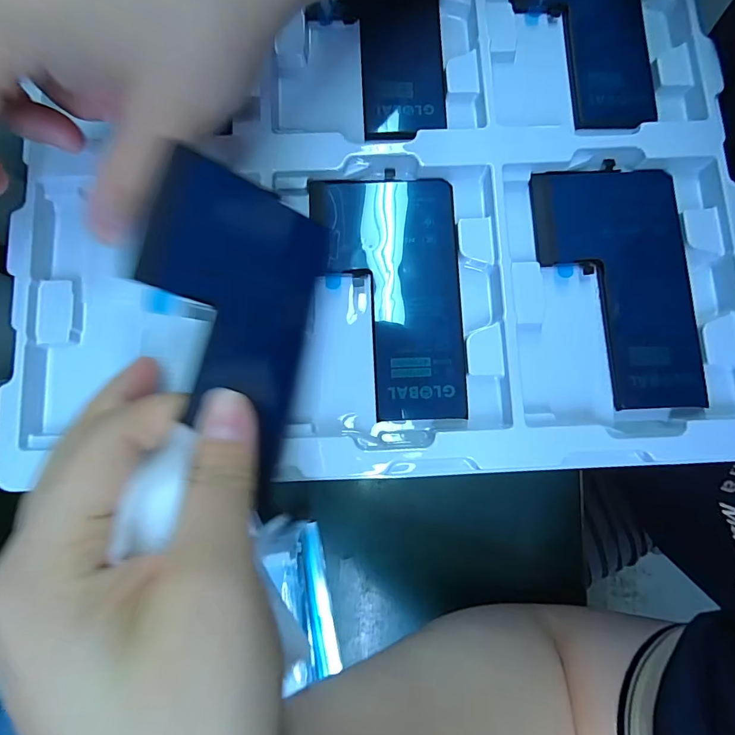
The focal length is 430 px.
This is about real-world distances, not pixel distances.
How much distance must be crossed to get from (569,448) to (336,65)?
0.209 m

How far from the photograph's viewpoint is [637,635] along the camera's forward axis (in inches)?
8.90

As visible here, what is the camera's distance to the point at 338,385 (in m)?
0.188

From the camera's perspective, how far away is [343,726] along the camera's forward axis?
152mm

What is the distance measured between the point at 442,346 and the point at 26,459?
17.6cm

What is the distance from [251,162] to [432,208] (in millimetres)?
83

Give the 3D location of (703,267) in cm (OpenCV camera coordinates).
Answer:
(15.7, -4.7, 19.6)

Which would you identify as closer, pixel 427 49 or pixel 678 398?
pixel 678 398

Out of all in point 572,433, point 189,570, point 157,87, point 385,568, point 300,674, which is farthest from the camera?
point 385,568

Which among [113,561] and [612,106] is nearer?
[113,561]

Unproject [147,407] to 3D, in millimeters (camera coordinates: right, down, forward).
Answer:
(-67, 12, 135)

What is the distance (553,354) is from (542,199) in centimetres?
7.3

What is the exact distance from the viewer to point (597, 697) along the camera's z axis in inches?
8.53

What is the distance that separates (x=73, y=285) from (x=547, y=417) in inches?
8.37

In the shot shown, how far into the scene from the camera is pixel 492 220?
19.2 centimetres

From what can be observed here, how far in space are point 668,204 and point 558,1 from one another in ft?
0.389

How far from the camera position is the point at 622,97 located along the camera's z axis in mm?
199

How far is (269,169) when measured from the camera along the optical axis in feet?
0.625

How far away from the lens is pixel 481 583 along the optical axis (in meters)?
0.319

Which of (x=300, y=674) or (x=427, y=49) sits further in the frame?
(x=300, y=674)

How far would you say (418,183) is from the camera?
196 millimetres

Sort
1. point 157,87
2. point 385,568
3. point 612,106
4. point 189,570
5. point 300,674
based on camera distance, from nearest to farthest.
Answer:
1. point 189,570
2. point 157,87
3. point 612,106
4. point 300,674
5. point 385,568

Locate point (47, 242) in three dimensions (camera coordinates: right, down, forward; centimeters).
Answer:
(-14.2, -5.6, 19.6)
